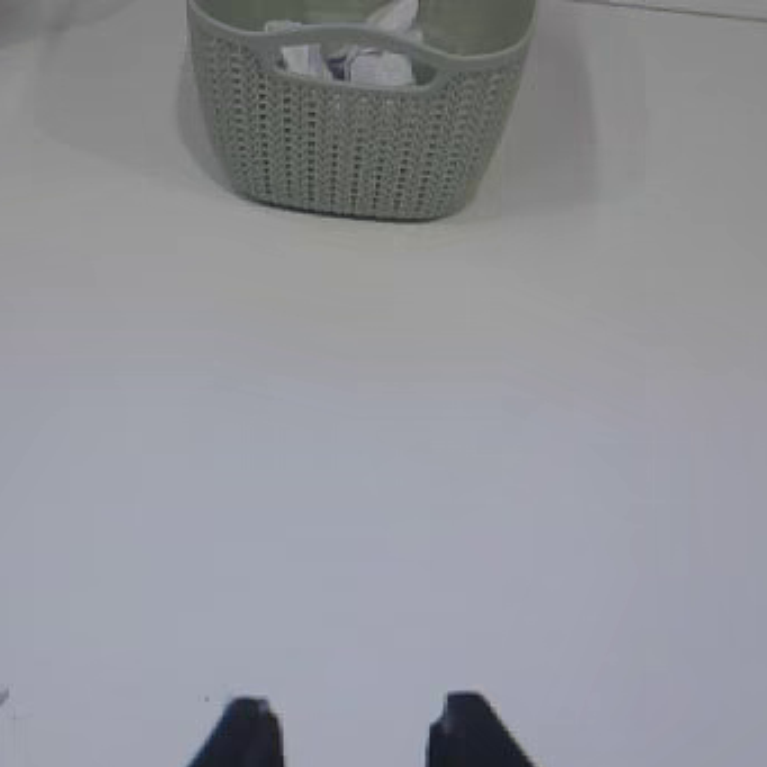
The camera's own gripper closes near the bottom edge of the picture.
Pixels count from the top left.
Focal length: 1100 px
Which way should I jog the tool to line it up with the basket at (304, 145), left or right? Left
